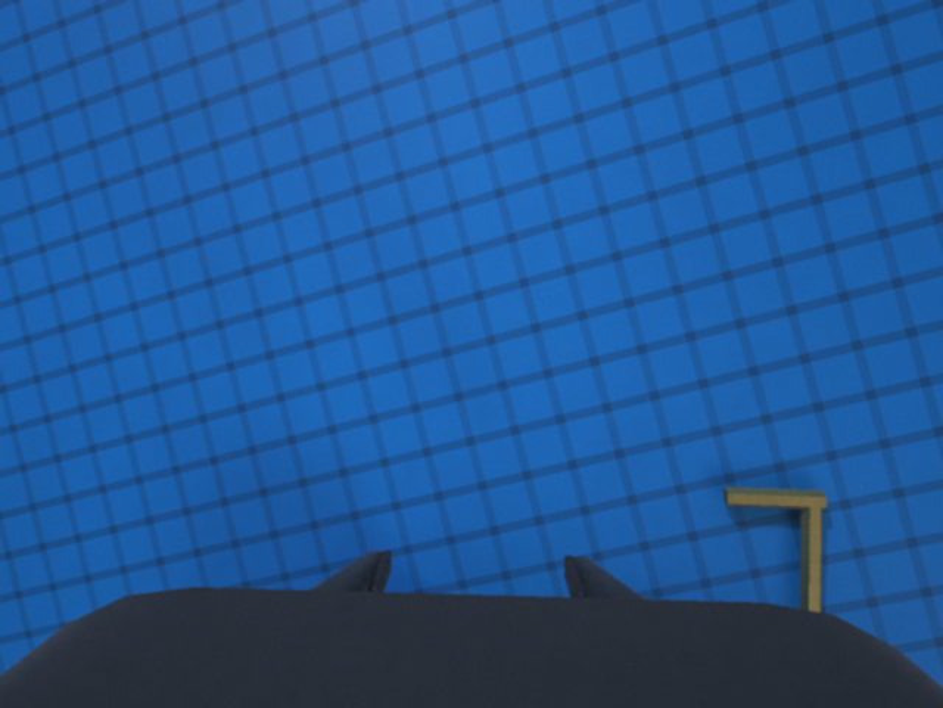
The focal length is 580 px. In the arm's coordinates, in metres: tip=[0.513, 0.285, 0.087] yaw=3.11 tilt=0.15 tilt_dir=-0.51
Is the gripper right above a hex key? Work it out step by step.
Hex key: pixel (809, 530)
Spot straight below the gripper: (491, 524)
Gap right in the image: about 0.076 m
Gap up in the image: about 0.005 m
Image right, in the arm's axes = (cos(yaw), sin(yaw)) = (cos(3.11), sin(3.11)) = (-1.000, 0.032)
Image up, in the arm's axes = (-sin(yaw), cos(yaw)) = (-0.032, -1.000)
Move = gap right * image right + gap up * image up = 0.076 * (-1.000, 0.032) + 0.005 * (-0.032, -1.000) = (-0.076, -0.003) m
New position = tip + move = (0.513, 0.285) + (-0.076, -0.003) = (0.437, 0.282) m
Length of the move = sqrt((-0.076)^2 + (-0.003)^2) = 0.076 m
Lined up (within 0.02 m)? 0.076 >= 0.02, so no
